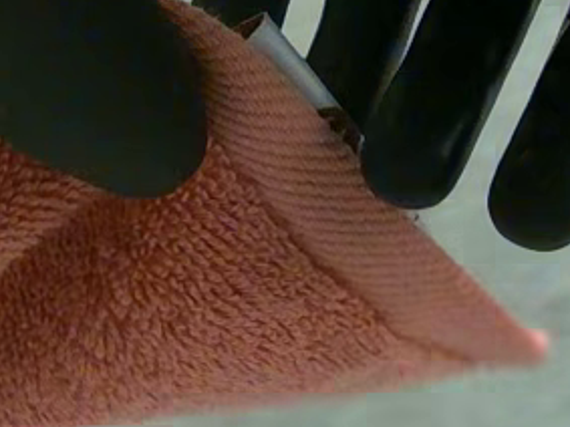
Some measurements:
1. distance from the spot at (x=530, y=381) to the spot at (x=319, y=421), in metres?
About 0.166 m.
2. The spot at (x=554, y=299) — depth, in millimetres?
About 589 mm.
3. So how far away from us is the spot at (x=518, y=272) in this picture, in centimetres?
About 60.0 cm.
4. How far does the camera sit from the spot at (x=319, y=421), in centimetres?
About 62.9 cm.
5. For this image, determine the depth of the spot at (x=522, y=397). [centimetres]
About 58.4 cm.
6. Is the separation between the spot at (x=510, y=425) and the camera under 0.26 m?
No.
